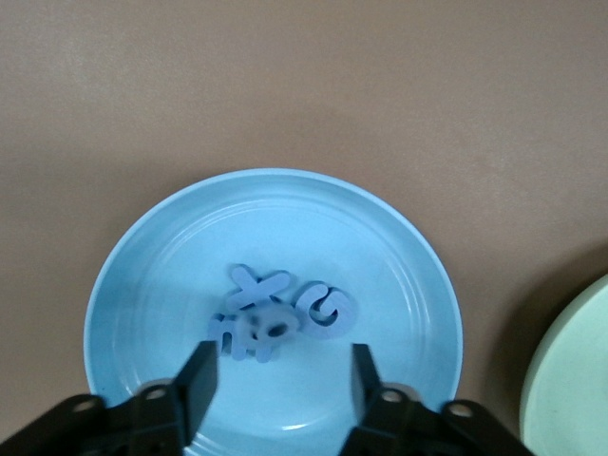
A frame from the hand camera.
Estimate the camera's range to the spot at (x=97, y=411).
=> 104 mm
In three-dimensional space, how far apart are the spot at (x=513, y=431) and the spot at (x=97, y=411)?
=> 240 mm
Please tell me whether the spot at (x=134, y=112) or the spot at (x=513, y=431) is farther from the camera.
=> The spot at (x=513, y=431)
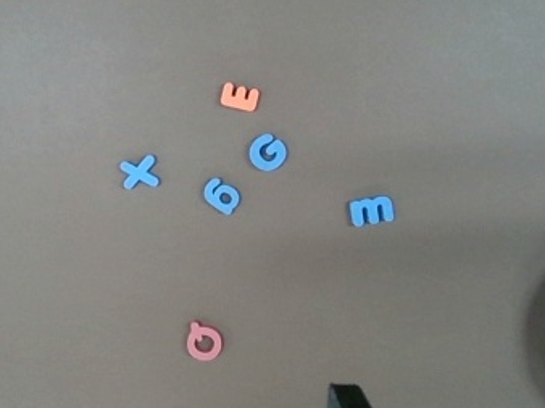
Estimate the camera's range to the spot at (x=145, y=357).
=> 594 mm
In three-dimensional space, how far apart are the spot at (x=202, y=86) and the spot at (x=145, y=357)?
=> 262 mm
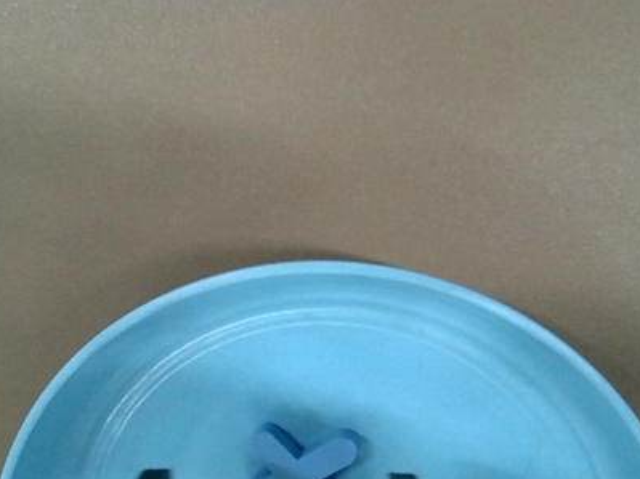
Estimate the camera's range to the spot at (x=81, y=471).
=> 184 mm
In three-dimensional space, how far apart are the spot at (x=234, y=350) and the spot at (x=162, y=428)?
=> 34 mm
